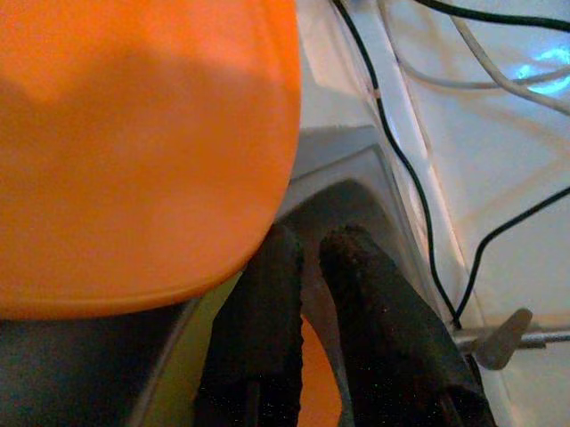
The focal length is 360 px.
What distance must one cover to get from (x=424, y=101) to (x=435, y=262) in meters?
0.183

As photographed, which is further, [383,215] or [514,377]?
[514,377]

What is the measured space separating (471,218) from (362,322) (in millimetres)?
384

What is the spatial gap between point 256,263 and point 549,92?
1.214ft

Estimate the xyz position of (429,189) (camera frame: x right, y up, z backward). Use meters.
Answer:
(0.166, 0.025, -0.407)

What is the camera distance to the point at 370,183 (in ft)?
0.977

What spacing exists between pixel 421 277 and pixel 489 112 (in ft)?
0.600

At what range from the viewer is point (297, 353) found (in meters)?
0.065

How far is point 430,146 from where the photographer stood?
401 millimetres

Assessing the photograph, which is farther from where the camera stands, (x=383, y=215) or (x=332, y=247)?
(x=383, y=215)

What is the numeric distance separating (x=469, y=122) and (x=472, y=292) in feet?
0.631

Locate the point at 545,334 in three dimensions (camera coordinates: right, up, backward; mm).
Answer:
(267, -127, -363)

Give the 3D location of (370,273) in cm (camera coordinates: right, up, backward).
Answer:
(1.8, -1.3, -7.5)

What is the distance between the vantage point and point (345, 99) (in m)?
0.325

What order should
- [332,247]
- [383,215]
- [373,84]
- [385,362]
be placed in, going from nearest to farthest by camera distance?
[385,362], [332,247], [383,215], [373,84]

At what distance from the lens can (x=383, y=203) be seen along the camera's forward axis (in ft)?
1.044

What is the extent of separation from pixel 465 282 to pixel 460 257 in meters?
0.029

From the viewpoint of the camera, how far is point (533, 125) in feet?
1.136

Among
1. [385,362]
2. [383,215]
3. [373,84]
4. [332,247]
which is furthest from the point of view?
[373,84]

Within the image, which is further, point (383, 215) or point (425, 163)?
point (425, 163)

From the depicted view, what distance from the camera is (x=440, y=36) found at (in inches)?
14.20

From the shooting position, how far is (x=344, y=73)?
33.9 cm

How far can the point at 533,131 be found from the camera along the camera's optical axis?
0.348 m
